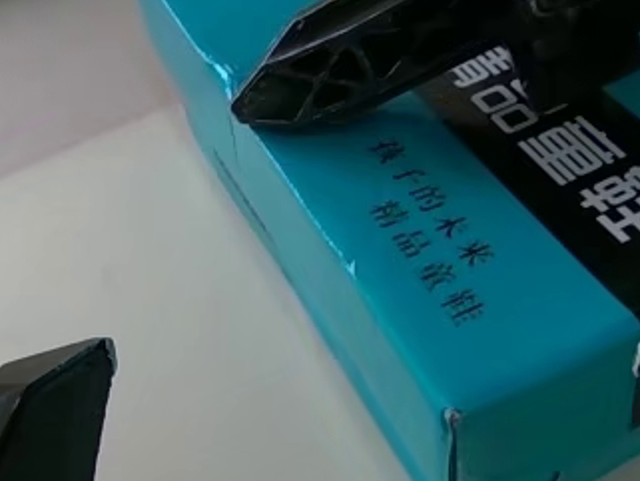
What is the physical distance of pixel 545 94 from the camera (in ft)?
0.630

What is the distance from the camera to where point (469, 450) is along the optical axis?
15.7cm

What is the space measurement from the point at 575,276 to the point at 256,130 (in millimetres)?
92

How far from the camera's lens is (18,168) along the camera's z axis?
1.100ft

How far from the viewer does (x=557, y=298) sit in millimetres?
166

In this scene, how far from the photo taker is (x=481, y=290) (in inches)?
6.67

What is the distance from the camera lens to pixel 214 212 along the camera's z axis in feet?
1.013

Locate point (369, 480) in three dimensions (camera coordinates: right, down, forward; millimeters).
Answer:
(14, 70, 224)

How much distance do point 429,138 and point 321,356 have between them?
8.7 cm

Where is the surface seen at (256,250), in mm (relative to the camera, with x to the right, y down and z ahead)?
(-24, 4, 292)

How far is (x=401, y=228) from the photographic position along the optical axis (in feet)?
0.607

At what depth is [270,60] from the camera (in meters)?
0.198

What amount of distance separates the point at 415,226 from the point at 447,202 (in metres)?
0.011

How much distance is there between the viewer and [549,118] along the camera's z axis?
205 millimetres

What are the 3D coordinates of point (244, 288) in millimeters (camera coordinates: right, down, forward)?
(-27, 17, 280)

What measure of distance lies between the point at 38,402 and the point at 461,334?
0.339 feet

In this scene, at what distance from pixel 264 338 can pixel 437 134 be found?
9.7 cm
